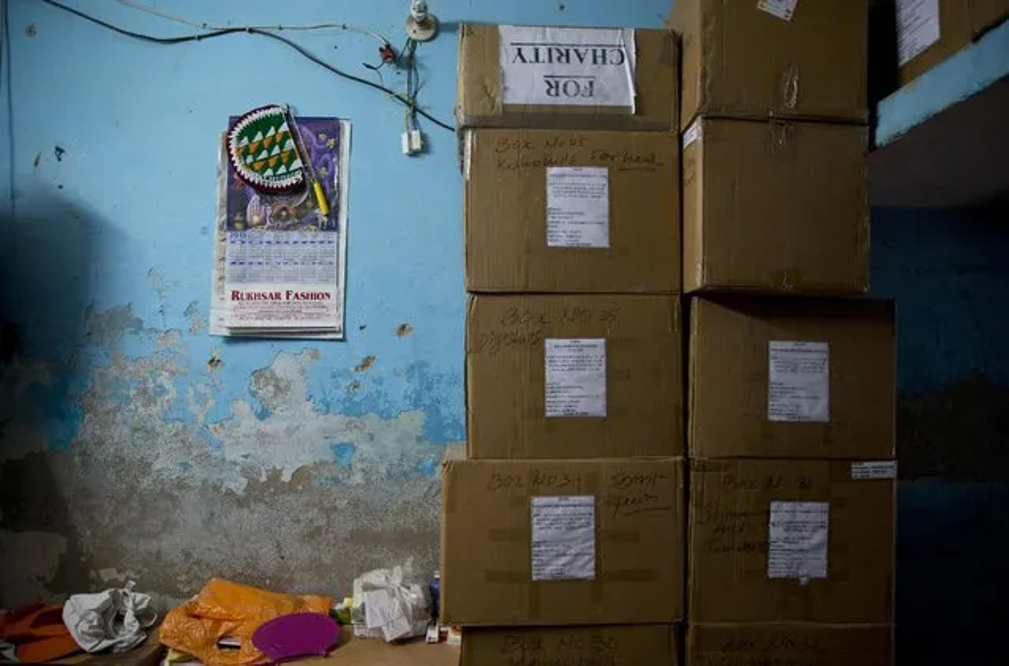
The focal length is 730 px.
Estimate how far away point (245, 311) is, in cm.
219.3
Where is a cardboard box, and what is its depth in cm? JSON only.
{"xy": [561, 542], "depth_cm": 157.9}
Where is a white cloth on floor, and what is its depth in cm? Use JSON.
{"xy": [109, 619], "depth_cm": 202.0}
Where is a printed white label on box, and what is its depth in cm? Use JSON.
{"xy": [567, 67], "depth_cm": 164.3}
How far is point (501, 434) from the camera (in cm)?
159.6
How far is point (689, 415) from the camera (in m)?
1.610
